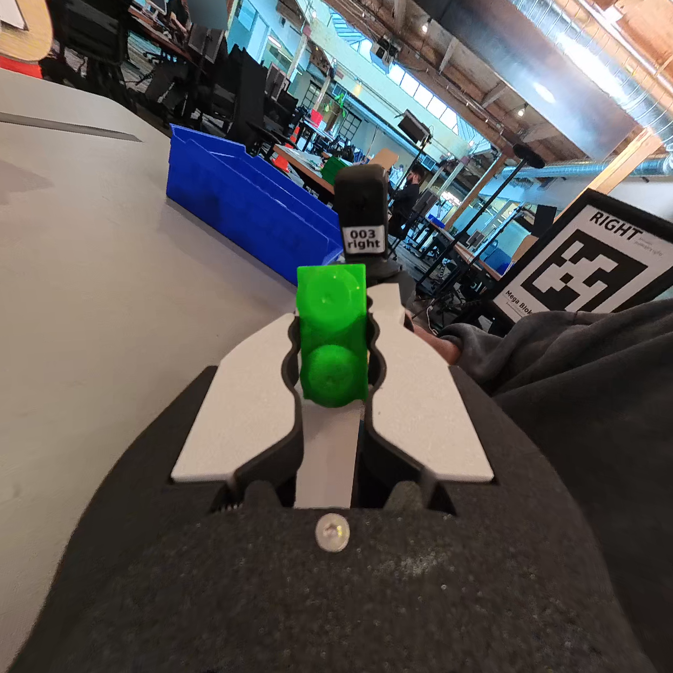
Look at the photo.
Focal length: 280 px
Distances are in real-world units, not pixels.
For the log: distance between the spot at pixel x=141, y=262 and the spot at pixel x=180, y=67?
It's about 379.2 centimetres.
Depth estimate for the spot at pixel x=180, y=67, please.
The spot at pixel x=180, y=67 sits about 278.2 centimetres away.
what's the real distance the spot at pixel x=548, y=263 to the spot at pixel x=476, y=38
approx 401.3 centimetres
the spot at pixel x=548, y=263 further from lens than the spot at pixel x=315, y=161
(Y/N)
N
